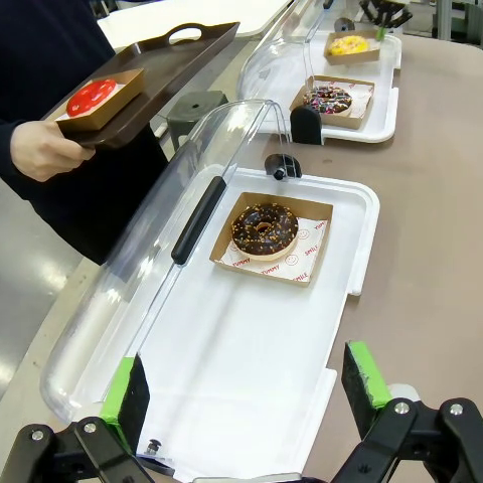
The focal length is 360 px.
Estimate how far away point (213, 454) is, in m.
0.363
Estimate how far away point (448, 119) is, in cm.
59.4
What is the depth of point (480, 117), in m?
0.581
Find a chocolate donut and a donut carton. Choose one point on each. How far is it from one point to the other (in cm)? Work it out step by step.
Chocolate donut: pixel (263, 231), depth ≈ 49.4 cm
Donut carton: pixel (294, 267), depth ≈ 48.1 cm
Difference across the image ≈ 6.3 cm
Depth difference = 49.4 - 48.1 = 1.3 cm
Total distance = √(difference across the image² + depth difference²) = √(6.3² + 1.3²) = 6.4 cm
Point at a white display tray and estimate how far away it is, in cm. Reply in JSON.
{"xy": [233, 344], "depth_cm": 44.0}
